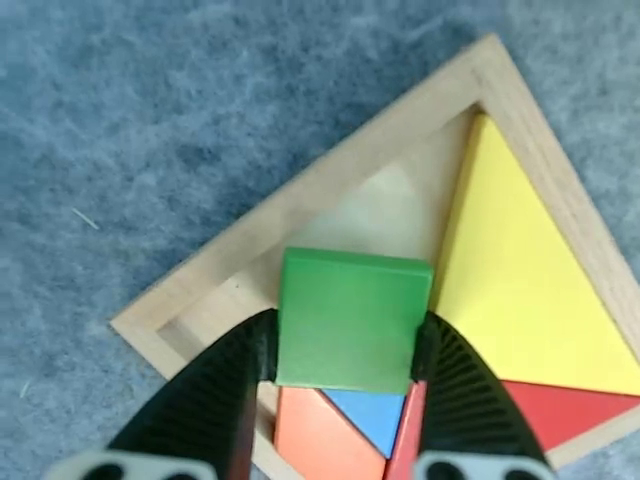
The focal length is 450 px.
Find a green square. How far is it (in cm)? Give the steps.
Position in the image: (350, 320)
Edges: (278, 315), (418, 328)
Apparent span = √((418 − 278)² + (328 − 315)²) = 141 px
True span ≈ 3.4 cm
Depth = focal length × true span / apparent span = 450 × 3.4 / 141 = 10.9 cm
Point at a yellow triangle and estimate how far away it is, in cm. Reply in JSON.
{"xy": [530, 290], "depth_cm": 11.7}
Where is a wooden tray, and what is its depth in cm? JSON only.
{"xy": [330, 180], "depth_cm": 10.9}
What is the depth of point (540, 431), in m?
0.134
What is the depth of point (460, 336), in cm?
10.6
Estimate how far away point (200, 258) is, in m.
0.117
